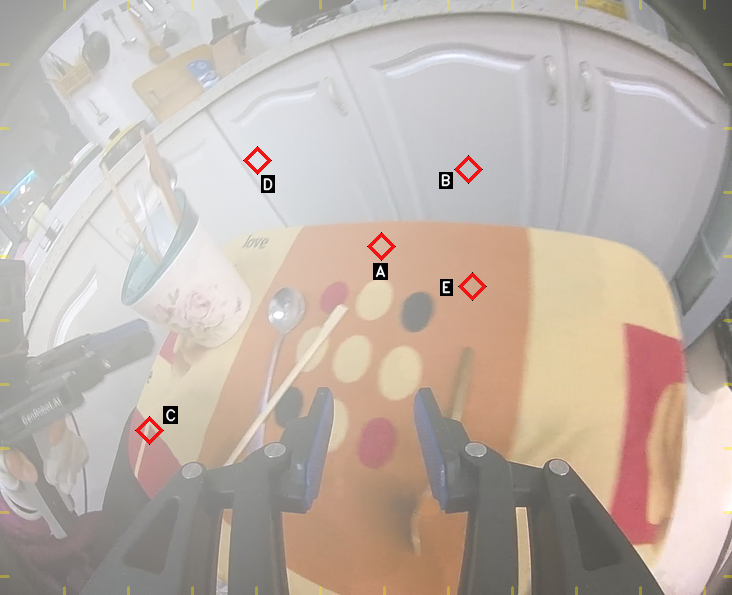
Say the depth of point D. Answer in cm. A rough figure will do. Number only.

72

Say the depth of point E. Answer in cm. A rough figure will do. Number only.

22

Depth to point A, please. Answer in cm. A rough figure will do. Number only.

27

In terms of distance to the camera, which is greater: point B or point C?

point B

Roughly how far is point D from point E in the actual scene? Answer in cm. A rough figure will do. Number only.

82

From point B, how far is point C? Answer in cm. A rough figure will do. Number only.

76

